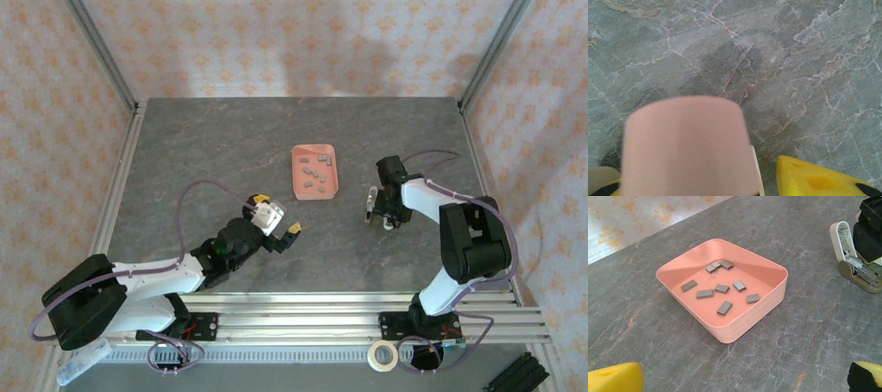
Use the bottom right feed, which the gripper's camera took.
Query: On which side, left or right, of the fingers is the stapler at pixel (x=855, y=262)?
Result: It's right for the stapler at pixel (x=855, y=262).
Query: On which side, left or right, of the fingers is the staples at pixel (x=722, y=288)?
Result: It's left for the staples at pixel (x=722, y=288).
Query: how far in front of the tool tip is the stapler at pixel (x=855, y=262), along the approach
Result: Approximately 22.8 cm.
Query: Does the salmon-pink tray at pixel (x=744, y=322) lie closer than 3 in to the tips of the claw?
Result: No.
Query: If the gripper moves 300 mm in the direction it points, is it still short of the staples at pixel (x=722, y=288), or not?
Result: No.
